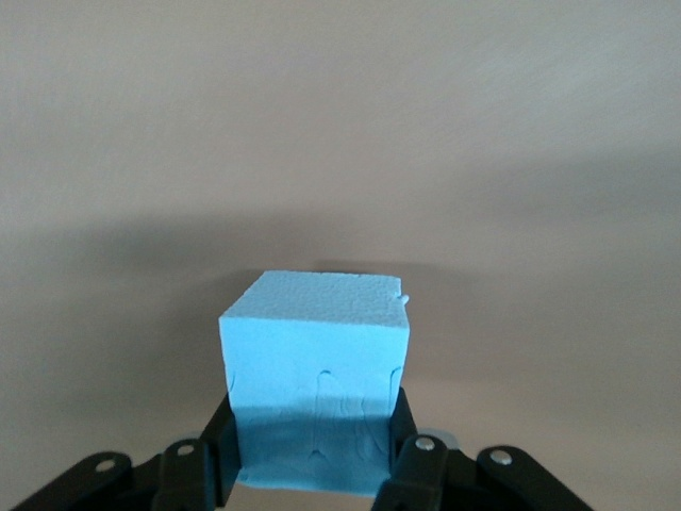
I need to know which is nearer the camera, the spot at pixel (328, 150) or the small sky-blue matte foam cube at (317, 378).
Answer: small sky-blue matte foam cube at (317, 378)
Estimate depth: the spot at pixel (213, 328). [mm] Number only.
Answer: 234
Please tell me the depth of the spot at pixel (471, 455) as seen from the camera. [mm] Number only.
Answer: 245
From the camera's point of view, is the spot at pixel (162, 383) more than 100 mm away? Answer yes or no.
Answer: Yes
